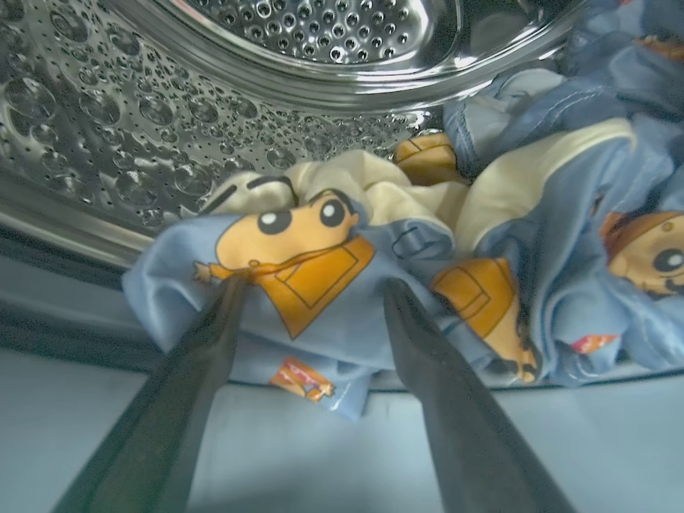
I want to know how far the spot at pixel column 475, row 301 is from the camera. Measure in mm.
111 mm
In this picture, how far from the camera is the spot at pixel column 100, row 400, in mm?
103 mm
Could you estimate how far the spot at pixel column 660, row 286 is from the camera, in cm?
11.2 cm
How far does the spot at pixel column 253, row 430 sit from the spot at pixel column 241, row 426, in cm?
0.5 cm
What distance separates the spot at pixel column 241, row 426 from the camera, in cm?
12.7 cm
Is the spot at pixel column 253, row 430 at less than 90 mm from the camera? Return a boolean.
false
